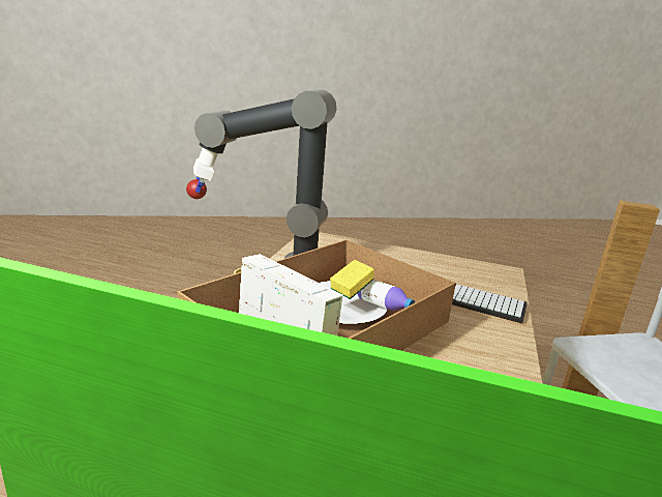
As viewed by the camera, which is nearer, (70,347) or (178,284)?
(70,347)

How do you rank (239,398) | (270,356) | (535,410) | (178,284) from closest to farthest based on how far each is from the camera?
(535,410) → (270,356) → (239,398) → (178,284)

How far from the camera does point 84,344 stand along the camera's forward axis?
0.61 metres

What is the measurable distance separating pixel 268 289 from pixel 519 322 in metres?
0.73

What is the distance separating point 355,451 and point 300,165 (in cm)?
105.3

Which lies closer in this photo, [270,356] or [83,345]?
[270,356]

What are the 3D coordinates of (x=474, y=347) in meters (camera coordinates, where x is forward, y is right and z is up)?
(1.234, 0.366, -0.253)

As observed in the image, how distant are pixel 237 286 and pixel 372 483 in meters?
0.80

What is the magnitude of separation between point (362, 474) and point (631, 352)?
147.1 centimetres

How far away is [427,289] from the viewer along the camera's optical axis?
4.491 ft

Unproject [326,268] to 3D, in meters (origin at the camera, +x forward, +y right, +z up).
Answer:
(1.516, -0.015, -0.063)

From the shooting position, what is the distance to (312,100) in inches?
53.74

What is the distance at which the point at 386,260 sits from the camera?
4.758 ft

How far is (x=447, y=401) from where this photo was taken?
0.48 m

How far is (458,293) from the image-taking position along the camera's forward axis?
1483mm

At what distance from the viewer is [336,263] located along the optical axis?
1.55 meters

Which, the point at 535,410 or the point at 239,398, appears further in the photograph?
the point at 239,398

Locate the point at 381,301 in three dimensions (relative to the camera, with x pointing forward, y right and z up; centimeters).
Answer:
(131.4, 13.7, -14.5)

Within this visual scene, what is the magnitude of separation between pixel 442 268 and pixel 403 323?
0.60m

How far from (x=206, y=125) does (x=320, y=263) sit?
557 millimetres

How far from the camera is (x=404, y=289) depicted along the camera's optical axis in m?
1.43

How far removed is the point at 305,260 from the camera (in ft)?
4.70

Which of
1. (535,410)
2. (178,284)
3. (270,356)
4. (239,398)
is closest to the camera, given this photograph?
(535,410)
